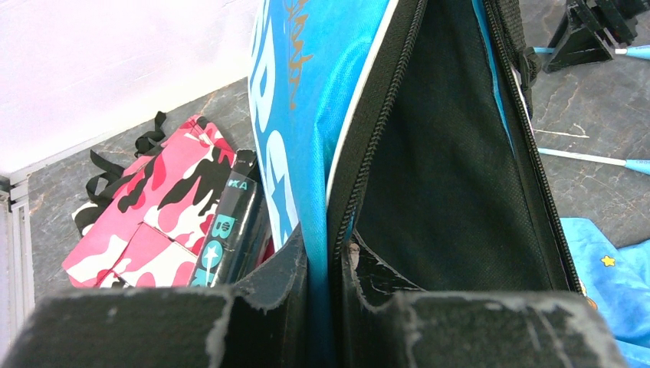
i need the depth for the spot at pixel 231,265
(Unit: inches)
13.1 in
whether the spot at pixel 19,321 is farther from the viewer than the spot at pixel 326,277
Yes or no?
Yes
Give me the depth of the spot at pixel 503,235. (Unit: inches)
7.5 in
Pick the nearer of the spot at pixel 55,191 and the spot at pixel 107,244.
The spot at pixel 107,244
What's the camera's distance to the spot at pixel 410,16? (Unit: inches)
4.3 in
